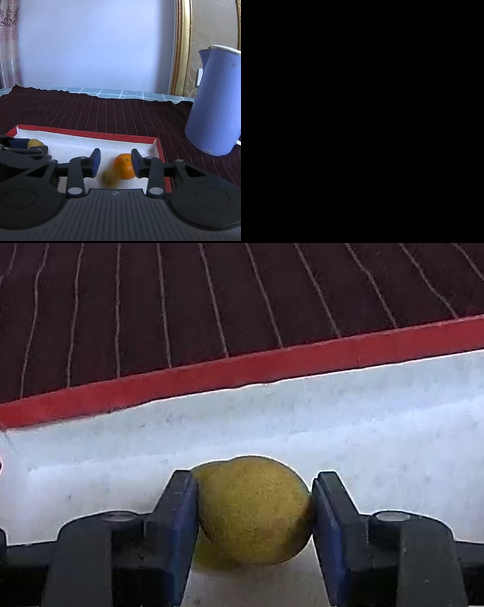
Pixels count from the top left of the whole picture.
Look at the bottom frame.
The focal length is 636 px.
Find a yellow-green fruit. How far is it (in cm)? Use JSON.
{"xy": [253, 510], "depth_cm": 13.5}
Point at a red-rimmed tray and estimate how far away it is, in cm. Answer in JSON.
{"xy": [343, 353], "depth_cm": 21.1}
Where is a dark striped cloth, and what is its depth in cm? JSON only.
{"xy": [90, 278], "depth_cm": 34.7}
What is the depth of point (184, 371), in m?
0.214
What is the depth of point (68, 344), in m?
0.303
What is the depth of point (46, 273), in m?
0.362
